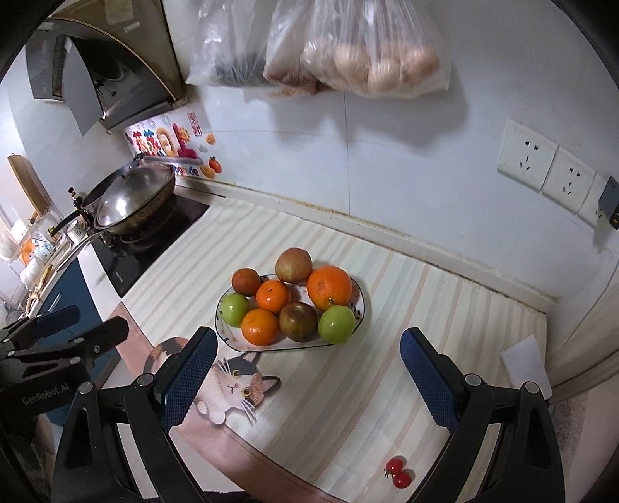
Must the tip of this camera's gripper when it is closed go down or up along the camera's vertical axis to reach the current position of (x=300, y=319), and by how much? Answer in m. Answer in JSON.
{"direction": "down", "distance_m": 0.052}

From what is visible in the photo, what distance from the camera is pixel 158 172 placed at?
59.0cm

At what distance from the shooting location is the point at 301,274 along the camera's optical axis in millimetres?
415

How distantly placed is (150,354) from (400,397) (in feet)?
1.643

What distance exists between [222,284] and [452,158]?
51.4 centimetres

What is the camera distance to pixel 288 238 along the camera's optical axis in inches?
22.65

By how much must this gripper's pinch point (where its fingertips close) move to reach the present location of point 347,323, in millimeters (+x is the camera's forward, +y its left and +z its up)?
(222, -58, -55)

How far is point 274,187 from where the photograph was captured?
23.64 inches

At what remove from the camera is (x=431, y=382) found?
0.075 metres

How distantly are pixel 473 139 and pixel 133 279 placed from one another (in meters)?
0.835

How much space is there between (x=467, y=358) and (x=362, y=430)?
0.223m

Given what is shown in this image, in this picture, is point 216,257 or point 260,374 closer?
point 260,374

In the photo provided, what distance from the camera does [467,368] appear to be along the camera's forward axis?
1.065ft

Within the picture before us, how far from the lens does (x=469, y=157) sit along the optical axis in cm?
28.3

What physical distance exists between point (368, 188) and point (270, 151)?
0.798 ft

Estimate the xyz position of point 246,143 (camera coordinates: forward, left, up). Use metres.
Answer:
(0.528, 0.152, 0.294)

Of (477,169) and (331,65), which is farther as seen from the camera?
(477,169)

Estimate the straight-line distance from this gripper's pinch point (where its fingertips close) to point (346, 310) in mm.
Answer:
240

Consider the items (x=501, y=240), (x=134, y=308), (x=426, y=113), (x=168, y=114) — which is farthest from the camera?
(x=168, y=114)

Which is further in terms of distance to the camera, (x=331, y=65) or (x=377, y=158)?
(x=377, y=158)

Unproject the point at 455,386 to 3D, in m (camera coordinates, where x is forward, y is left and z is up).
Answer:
(0.063, -0.051, -0.043)

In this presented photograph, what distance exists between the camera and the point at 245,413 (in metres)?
0.332

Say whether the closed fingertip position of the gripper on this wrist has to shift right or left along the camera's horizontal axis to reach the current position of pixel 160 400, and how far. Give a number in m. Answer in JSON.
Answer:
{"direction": "left", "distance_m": 0.052}

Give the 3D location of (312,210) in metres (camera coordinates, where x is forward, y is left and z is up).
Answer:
(0.574, -0.011, 0.126)

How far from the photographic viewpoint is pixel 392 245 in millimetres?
507

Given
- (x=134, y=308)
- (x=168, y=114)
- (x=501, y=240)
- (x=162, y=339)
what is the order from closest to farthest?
(x=501, y=240)
(x=162, y=339)
(x=134, y=308)
(x=168, y=114)

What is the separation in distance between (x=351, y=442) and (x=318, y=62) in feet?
1.740
